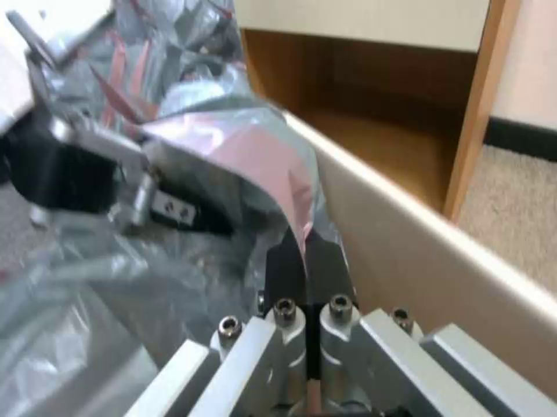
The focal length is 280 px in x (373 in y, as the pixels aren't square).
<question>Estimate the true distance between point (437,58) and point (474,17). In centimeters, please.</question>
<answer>36.5</answer>
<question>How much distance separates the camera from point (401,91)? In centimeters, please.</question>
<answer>71.1</answer>
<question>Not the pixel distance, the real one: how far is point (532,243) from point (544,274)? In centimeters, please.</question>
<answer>5.2</answer>
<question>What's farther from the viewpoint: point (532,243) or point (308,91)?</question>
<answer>point (308,91)</answer>
